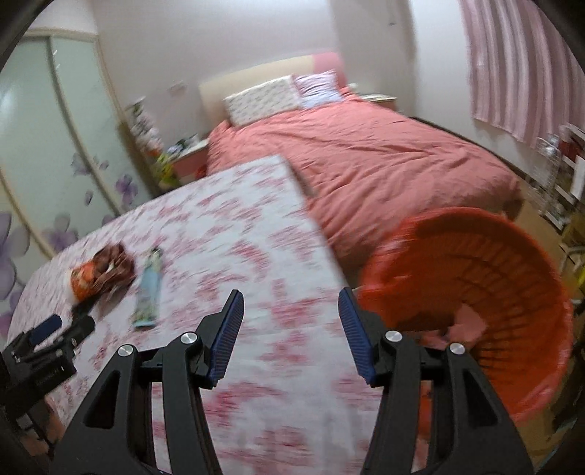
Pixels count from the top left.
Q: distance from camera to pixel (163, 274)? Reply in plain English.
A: The z-distance from the camera to pixel (163, 274) is 26 centimetres.
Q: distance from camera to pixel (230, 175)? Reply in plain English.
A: The z-distance from the camera to pixel (230, 175) is 44 centimetres.
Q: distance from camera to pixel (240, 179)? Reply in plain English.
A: The z-distance from the camera to pixel (240, 179) is 42 centimetres.
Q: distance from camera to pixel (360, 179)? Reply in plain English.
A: The z-distance from the camera to pixel (360, 179) is 81 centimetres.
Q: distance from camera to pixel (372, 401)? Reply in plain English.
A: The z-distance from the camera to pixel (372, 401) is 12 centimetres.
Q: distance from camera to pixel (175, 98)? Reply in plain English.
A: The z-distance from the camera to pixel (175, 98) is 173 centimetres.
